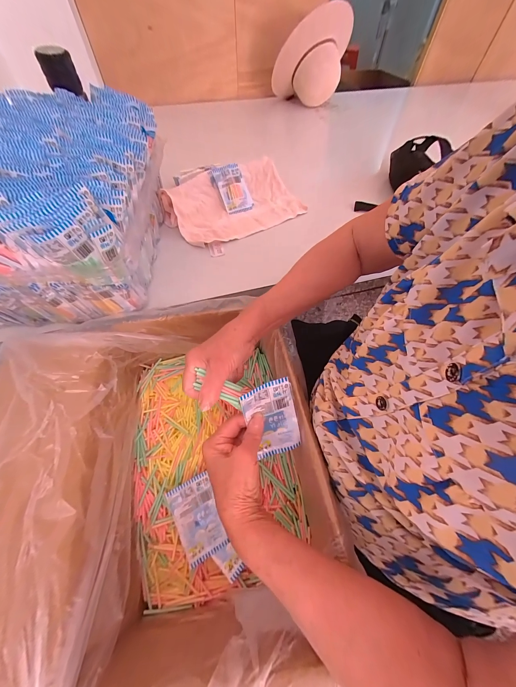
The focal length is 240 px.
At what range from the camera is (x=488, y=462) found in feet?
0.51

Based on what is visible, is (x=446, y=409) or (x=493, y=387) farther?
(x=446, y=409)

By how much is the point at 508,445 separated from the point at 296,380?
0.737 ft

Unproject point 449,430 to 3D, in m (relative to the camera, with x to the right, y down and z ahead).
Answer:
(0.145, 0.066, 0.185)

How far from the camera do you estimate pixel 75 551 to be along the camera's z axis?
9.14 inches

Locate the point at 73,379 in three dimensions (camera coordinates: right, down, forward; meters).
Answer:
(-0.224, 0.044, 0.297)

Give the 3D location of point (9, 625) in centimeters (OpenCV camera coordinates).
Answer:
(-20.3, 23.1, 20.0)

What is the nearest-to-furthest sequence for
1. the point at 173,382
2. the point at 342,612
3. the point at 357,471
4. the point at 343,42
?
1. the point at 342,612
2. the point at 357,471
3. the point at 173,382
4. the point at 343,42

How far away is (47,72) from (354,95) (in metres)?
1.23

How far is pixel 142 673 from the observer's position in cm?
21.9

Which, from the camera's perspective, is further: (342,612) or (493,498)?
(342,612)

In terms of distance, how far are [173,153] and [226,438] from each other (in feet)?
5.04

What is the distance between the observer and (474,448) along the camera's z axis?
0.17m

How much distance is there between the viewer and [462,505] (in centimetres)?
16.4

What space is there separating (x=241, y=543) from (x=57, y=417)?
0.760 ft

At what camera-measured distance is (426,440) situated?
19.6 cm

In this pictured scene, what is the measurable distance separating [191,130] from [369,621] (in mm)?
1612

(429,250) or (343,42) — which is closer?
(429,250)

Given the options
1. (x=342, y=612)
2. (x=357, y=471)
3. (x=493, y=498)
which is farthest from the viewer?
(x=357, y=471)

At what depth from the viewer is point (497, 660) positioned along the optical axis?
0.510 feet

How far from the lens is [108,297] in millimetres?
356

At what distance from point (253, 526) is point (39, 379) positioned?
28.4cm

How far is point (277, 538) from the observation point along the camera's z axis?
232mm
